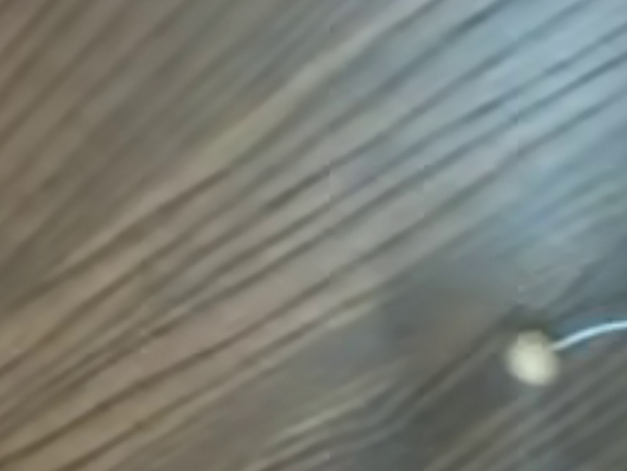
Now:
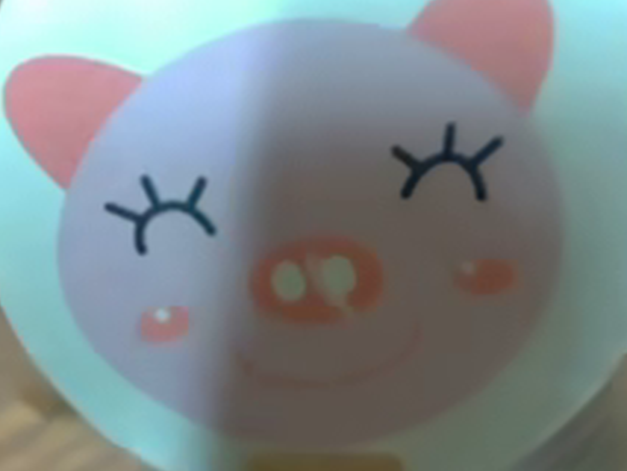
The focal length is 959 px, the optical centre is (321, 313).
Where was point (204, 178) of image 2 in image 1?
moved
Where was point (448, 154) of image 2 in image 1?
moved
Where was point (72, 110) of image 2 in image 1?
moved
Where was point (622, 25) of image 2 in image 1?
moved
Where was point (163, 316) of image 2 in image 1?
moved
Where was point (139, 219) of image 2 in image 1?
moved
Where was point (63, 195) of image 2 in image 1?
moved
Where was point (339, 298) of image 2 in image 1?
moved
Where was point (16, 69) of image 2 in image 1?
moved
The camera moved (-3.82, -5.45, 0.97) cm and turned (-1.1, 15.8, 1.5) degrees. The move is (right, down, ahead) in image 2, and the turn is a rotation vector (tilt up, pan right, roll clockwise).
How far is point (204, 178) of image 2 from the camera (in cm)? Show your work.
In image 1: it moved, so can't triangulate
Estimated depth ~ 7.2 cm
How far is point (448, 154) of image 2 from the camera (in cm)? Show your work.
In image 1: it moved, so can't triangulate
Estimated depth ~ 7.2 cm
